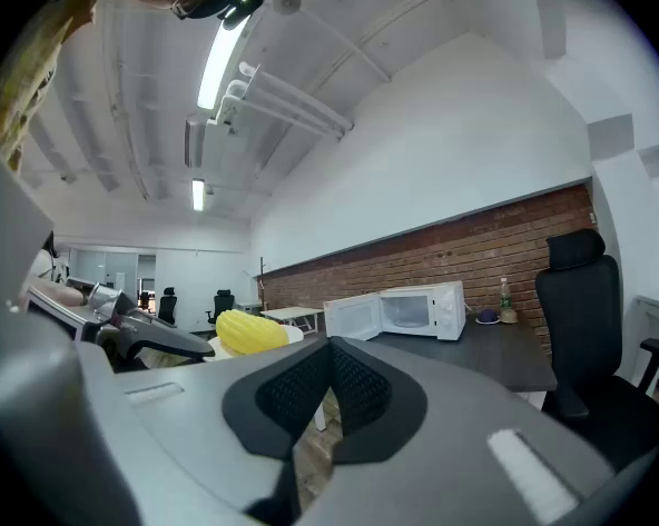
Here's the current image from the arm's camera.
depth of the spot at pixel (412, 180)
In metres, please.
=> Approx. 1.123m
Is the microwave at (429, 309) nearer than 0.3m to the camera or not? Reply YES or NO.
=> NO
